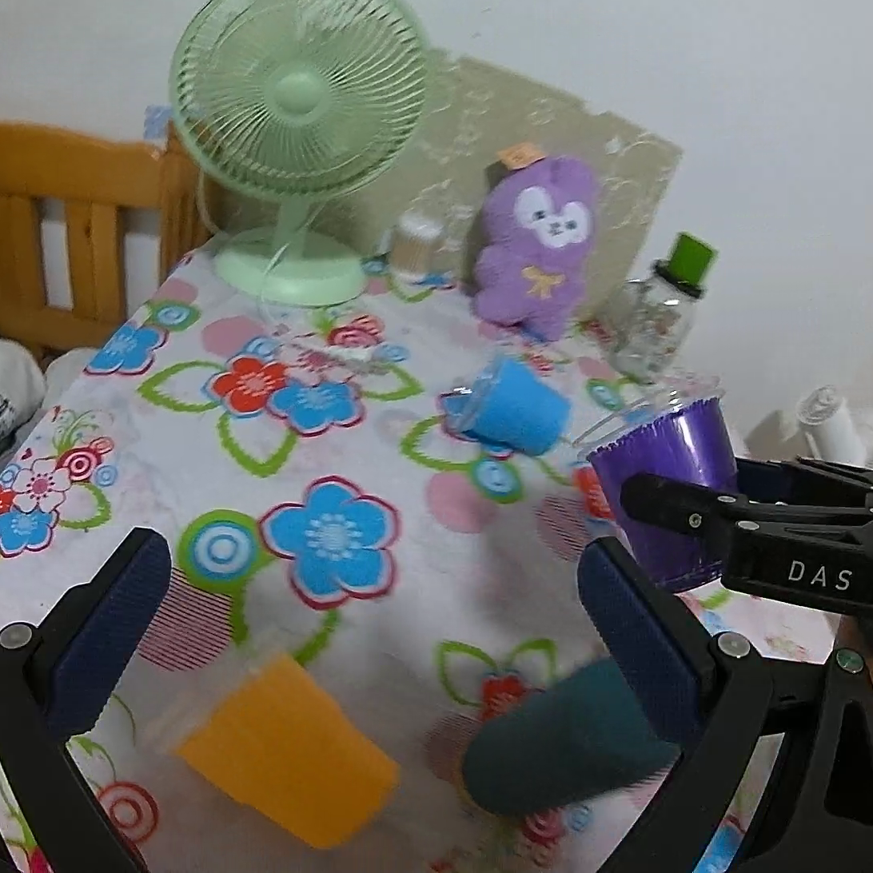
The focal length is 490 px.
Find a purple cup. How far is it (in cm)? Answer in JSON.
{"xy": [683, 441], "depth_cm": 16.2}
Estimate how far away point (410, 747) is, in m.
0.192
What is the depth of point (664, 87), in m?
0.446
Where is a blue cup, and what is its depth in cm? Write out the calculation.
Position in the image: (510, 408)
Endpoints: (499, 442), (536, 376)
Apparent size = sqrt((536 - 499)^2 + (442 - 376)^2) = 76 px
Real size: about 5.8 cm
Distance from the camera = focal length * real size / apparent size = 490 * 5.8 / 76 = 37.4 cm
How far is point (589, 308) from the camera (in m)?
0.643
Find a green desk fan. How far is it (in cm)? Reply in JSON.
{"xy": [301, 73], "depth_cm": 31.3}
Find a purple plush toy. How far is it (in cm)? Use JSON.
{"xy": [536, 217], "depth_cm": 50.2}
